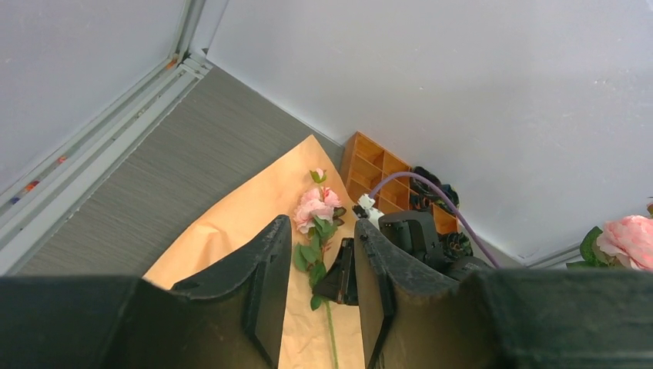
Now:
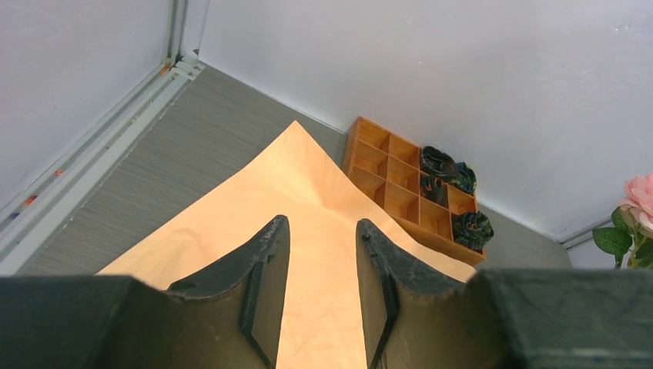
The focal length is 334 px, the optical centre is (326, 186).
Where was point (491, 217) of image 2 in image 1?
[471, 239]
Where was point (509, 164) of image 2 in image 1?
[490, 190]
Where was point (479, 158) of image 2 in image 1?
[464, 183]
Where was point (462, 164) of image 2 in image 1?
[447, 186]
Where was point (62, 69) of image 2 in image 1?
[84, 58]
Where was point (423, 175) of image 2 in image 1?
[412, 194]
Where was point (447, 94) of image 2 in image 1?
[443, 120]
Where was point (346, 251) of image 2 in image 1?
hidden
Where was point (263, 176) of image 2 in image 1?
[266, 182]
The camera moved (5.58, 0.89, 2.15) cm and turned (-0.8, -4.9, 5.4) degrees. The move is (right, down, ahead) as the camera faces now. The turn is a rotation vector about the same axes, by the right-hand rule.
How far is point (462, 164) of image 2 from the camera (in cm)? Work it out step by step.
Same point in image 1: (447, 186)
Lens distortion: small
Corrected for the turn = (447, 186) rotated by (0.8, 4.9, -5.4) degrees = (480, 168)
Shift in x = 480 − 462 = 18 px
Pixels from centre = 480 − 326 = 154 px
Depth = (focal length × move right − pixels from centre × move ahead) / shift = (334 × 5.58 − 154 × 2.15) / 18 = (1863.72 − 331.1) / 18 = 1532.62 / 18 = 85.1 cm
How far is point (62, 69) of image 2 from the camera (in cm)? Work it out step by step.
Same point in image 1: (84, 58)
Lens distortion: small
Corrected for the turn = (84, 58) rotated by (0.8, 4.9, -5.4) degrees = (114, 81)
Shift in x = 114 − 62 = 52 px
Pixels from centre = 114 − 326 = -212 px
Depth = (focal length × move right − pixels from centre × move ahead) / shift = (334 × 5.58 − (-212) × 2.15) / 52 = (1863.72 − (-455.8)) / 52 = 2319.52 / 52 = 44.6 cm
